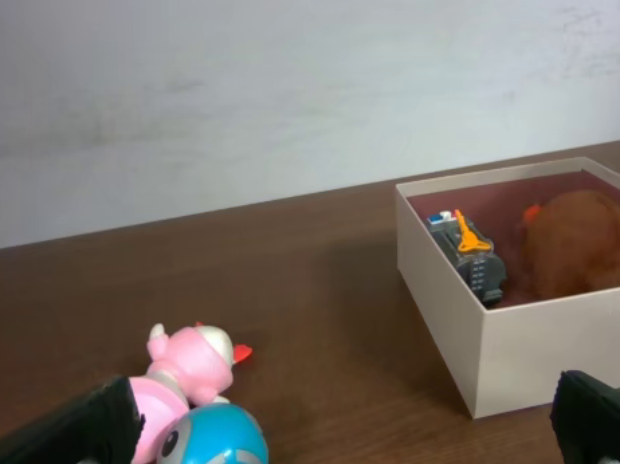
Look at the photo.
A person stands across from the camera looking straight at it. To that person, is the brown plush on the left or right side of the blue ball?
left

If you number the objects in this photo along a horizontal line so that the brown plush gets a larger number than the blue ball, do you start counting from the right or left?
left

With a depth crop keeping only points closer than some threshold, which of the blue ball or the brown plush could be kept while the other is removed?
the blue ball

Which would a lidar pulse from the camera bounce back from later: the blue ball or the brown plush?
the brown plush

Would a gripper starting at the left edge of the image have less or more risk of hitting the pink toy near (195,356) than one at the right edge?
more

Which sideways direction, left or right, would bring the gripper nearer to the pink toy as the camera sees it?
left

